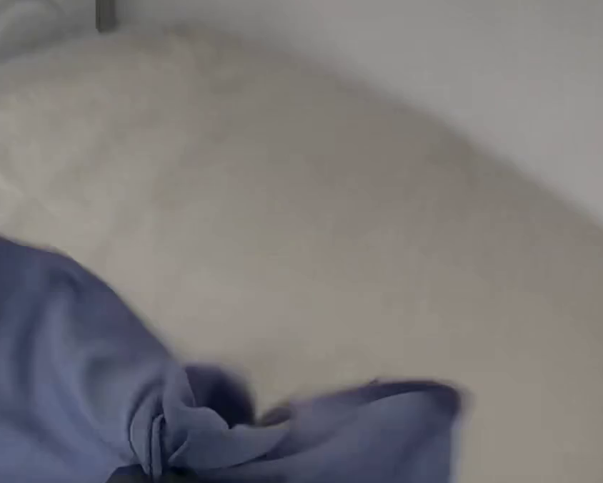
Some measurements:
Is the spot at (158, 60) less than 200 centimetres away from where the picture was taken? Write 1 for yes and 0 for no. 1
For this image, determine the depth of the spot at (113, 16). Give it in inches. About 41.0 inches
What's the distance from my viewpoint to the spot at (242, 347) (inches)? About 9.7 inches
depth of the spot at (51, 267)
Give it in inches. About 8.7 inches
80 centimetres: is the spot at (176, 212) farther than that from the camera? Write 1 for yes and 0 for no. 0
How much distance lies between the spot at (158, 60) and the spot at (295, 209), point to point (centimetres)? About 50.6 centimetres
